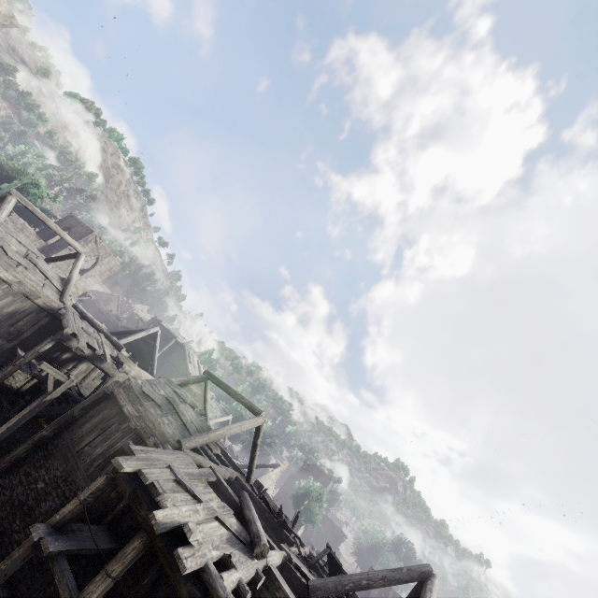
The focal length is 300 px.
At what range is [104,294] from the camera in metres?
56.7

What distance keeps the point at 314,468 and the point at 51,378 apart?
48521mm

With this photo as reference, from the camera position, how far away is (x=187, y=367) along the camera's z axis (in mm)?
42625

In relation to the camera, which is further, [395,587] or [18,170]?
[395,587]

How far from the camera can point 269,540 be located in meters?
11.1

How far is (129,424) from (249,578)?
7380 mm

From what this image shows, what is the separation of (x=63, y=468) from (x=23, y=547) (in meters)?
3.89

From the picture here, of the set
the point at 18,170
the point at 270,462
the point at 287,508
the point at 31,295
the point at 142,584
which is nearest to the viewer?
the point at 142,584

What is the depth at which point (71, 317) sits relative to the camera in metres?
17.8

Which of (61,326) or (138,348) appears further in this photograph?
(138,348)

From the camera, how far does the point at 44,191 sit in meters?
35.3

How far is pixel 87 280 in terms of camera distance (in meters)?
36.6

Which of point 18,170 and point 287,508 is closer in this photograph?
point 18,170

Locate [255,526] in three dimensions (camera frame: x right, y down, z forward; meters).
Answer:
(-1.37, 7.20, 9.46)

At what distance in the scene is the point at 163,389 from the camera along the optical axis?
48.2 feet

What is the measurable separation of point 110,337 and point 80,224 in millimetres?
22492

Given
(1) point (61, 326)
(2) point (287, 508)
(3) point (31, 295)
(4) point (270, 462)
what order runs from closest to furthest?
1. (3) point (31, 295)
2. (1) point (61, 326)
3. (2) point (287, 508)
4. (4) point (270, 462)

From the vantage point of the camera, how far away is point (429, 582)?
10484 millimetres

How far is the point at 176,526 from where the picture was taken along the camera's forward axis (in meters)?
7.38

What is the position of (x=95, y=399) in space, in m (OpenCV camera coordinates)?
(-8.92, 4.41, 13.12)

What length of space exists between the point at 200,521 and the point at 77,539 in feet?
12.0

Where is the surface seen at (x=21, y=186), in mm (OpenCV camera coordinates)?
(-31609, -12803, 34000)

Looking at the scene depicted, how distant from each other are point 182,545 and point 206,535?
2.04ft
